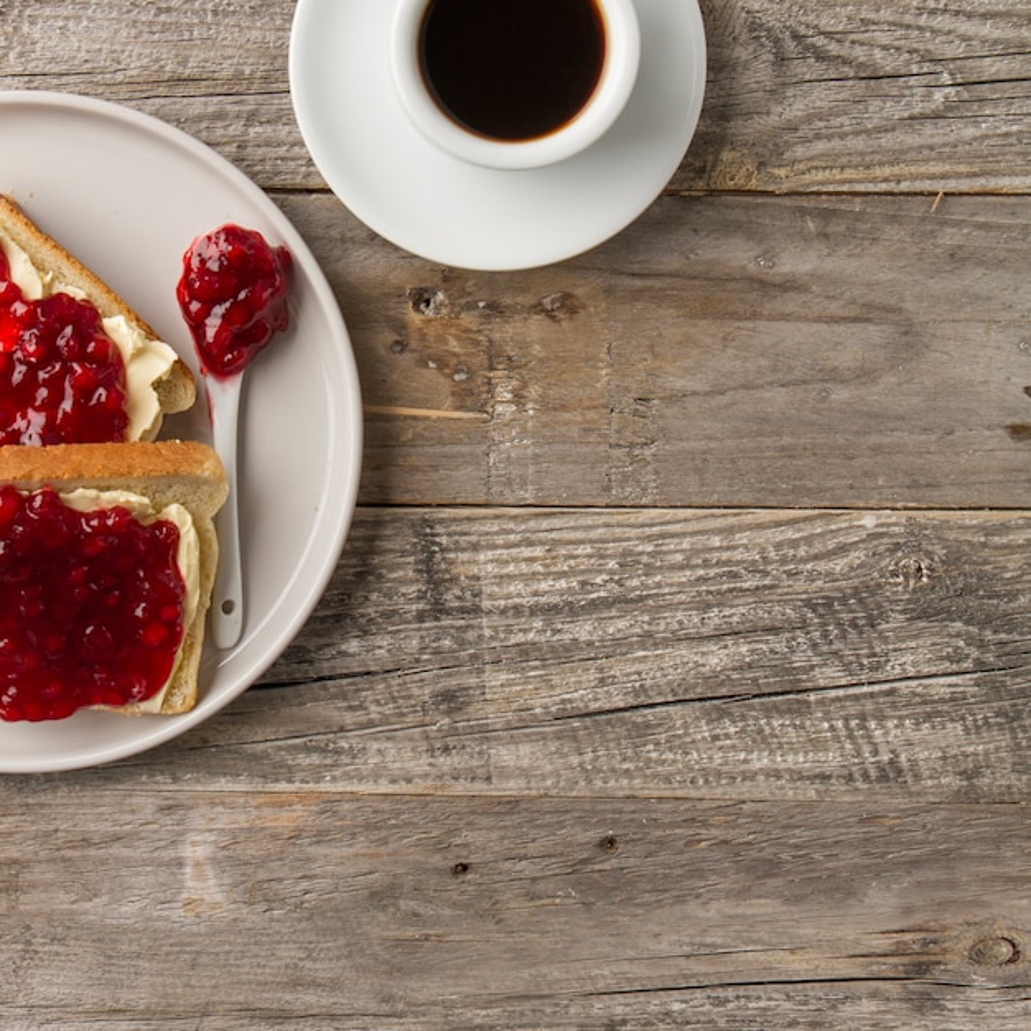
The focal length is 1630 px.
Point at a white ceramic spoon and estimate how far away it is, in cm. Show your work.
Location: (228, 511)
Edges: (228, 376), (228, 646)
Size in pixels = 646 - 376 = 270 px
Physical size ≈ 13.5 cm
Distance = focal length * physical size / size in pixels = 1630 * 13.5 / 270 = 81.5 cm
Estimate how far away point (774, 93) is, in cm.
83.4
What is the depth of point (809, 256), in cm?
84.1
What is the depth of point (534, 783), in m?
0.862
